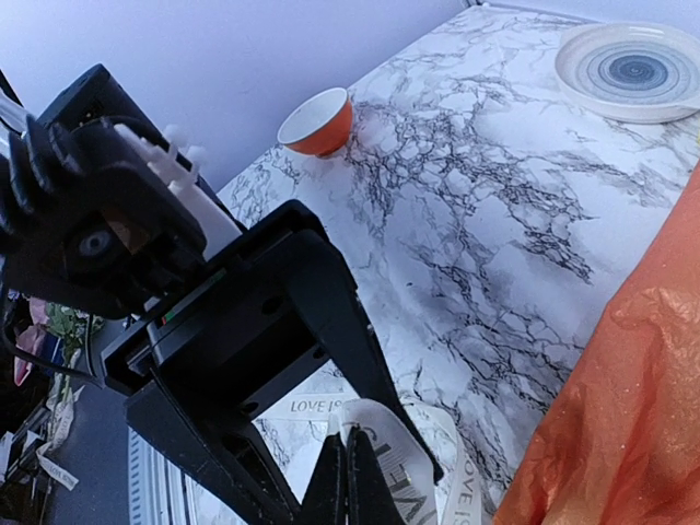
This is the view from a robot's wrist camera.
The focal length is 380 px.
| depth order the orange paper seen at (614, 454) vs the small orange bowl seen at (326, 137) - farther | the small orange bowl |
